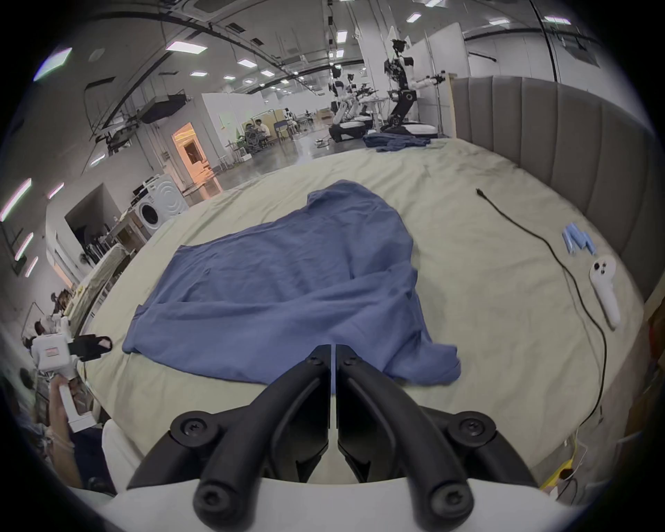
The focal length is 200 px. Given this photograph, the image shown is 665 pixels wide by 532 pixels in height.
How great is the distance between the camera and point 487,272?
224mm

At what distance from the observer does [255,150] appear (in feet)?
17.852

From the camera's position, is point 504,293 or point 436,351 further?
point 504,293

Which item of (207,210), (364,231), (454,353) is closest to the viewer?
(454,353)

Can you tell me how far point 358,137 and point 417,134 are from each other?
5.974 feet

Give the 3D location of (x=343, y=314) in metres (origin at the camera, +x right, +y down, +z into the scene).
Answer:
(0.012, 0.056, 0.223)

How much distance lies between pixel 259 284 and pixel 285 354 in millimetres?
151

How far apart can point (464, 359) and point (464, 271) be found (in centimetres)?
12.9

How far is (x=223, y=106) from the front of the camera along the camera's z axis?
15.052ft

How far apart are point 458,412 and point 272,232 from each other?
17.89 inches

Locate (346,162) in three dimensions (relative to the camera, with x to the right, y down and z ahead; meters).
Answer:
(0.057, -0.415, 0.717)

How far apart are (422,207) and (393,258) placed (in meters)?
0.174

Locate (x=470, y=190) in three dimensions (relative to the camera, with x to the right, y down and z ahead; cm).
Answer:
(33.2, -18.4, 37.7)

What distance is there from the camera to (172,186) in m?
2.196

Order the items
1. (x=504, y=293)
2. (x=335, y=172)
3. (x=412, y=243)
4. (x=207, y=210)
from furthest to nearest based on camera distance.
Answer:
(x=207, y=210)
(x=335, y=172)
(x=412, y=243)
(x=504, y=293)

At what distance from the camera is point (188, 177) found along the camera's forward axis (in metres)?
5.388

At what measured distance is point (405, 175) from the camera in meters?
0.495

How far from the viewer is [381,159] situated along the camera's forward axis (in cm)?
66.4

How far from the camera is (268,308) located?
0.871 feet

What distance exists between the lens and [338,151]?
9.629 feet

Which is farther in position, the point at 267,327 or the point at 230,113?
the point at 230,113

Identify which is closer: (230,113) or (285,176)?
(285,176)

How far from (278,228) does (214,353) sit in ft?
0.992
